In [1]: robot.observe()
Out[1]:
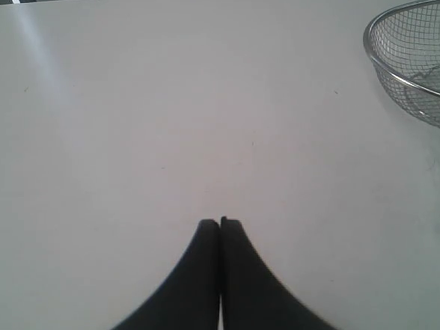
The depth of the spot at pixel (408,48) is 0.435m.
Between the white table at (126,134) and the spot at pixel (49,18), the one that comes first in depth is the white table at (126,134).
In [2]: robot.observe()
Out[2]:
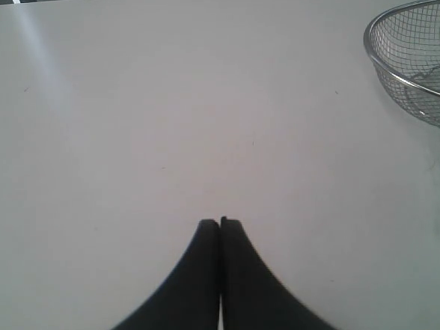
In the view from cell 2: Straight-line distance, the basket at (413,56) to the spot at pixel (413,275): 0.291m.
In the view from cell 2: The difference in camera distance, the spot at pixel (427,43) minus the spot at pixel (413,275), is 0.202m.
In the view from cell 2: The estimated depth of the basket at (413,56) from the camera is 0.431m.
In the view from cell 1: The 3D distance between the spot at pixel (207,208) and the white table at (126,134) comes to 0.126m.
